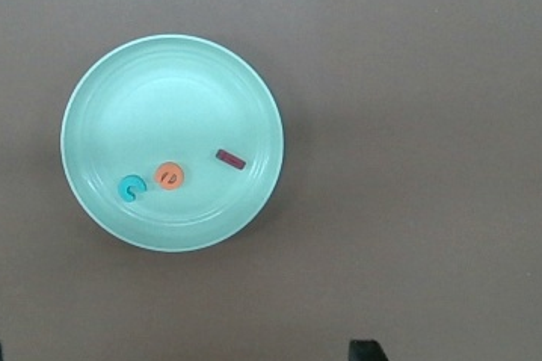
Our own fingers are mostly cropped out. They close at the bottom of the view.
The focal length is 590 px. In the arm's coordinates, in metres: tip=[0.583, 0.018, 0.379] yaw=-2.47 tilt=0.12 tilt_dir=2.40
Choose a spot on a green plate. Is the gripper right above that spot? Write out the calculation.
Green plate: pixel (171, 98)
Going straight down, the gripper lands at: (195, 113)
Gap right in the image ≈ -0.022 m
Gap up in the image ≈ 0.015 m
Image right, in the arm's axes = (cos(yaw), sin(yaw)) = (cos(-2.47), sin(-2.47)) = (-0.783, -0.622)
Image up, in the arm's axes = (-sin(yaw), cos(yaw)) = (0.622, -0.783)
Move = gap right * image right + gap up * image up = -0.022 * (-0.783, -0.622) + 0.015 * (0.622, -0.783) = (0.027, 0.002) m
Goal = tip + move = (0.583, 0.018) + (0.027, 0.002) = (0.610, 0.020) m
Distance to move = sqrt(0.027^2 + 0.002^2) = 0.027 m
Lined up (within 0.02 m)? 0.027 >= 0.02, so no
